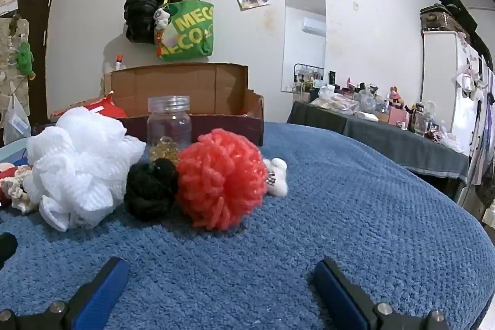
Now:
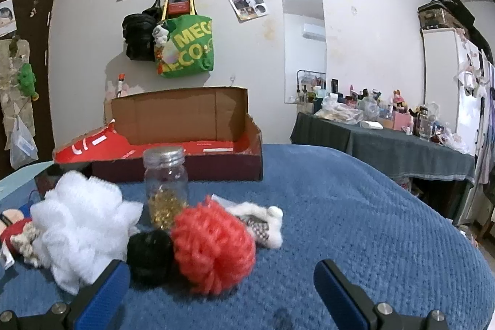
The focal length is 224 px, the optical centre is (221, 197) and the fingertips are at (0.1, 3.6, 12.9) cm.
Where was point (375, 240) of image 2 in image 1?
[378, 199]
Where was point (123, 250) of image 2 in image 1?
[122, 179]
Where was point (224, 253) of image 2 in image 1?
[237, 171]
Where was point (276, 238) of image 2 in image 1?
[282, 185]
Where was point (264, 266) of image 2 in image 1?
[271, 209]
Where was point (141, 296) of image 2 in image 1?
[137, 234]
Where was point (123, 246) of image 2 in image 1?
[123, 175]
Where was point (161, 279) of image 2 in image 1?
[162, 211]
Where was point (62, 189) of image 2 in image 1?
[64, 119]
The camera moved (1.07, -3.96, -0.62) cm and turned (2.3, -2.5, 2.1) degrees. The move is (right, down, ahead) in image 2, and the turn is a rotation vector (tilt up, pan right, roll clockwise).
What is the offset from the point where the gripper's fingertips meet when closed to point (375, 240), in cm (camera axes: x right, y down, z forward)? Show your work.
In image 1: (378, 199)
Lens distortion: too large to triangulate
Estimated depth ≈ 18.2 cm
Right of the camera ≈ 15.4 cm
Down from the camera ≈ 4.3 cm
Offset = (right, down, depth) - fingertips = (15.4, 4.3, 18.2) - (0.1, 3.6, 12.9) = (15.3, 0.7, 5.3) cm
Would closing now pinch that exact spot? no
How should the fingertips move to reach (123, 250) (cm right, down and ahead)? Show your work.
In image 1: (122, 179)
Lens distortion: too large to triangulate
Estimated depth ≈ 13.9 cm
Right of the camera ≈ -6.7 cm
Down from the camera ≈ 3.6 cm
Offset = (right, down, depth) - fingertips = (-6.7, 3.6, 13.9) - (0.1, 3.6, 12.9) = (-6.8, 0.0, 1.0) cm
Would closing now pinch that exact spot? no
